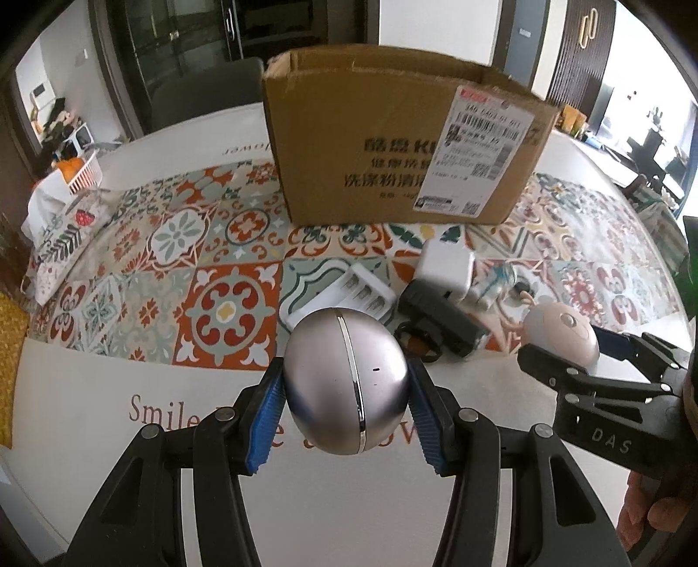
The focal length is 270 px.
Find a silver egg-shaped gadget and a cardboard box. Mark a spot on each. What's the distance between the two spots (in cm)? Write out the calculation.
Silver egg-shaped gadget: at (345, 367), depth ≈ 9.6 cm
Cardboard box: at (357, 117), depth ≈ 15.6 cm
Gap across the image ≈ 15.1 cm
Depth gap = 15.6 - 9.6 = 6.0 cm
Straight-line distance = √(gap across the image² + depth gap²) = √(15.1² + 6.0²) = 16.2 cm
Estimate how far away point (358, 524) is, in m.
0.13
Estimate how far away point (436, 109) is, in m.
0.15
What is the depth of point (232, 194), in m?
0.29
